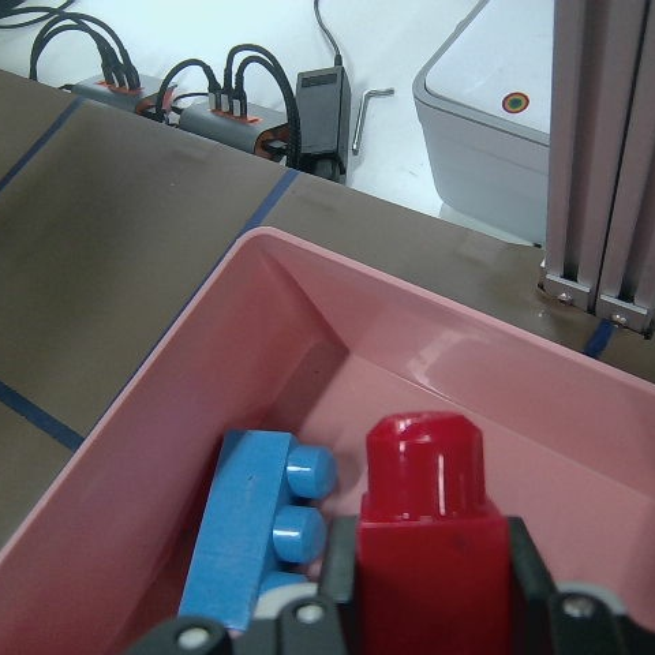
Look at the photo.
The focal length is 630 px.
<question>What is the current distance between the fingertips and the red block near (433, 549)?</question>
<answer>32mm</answer>
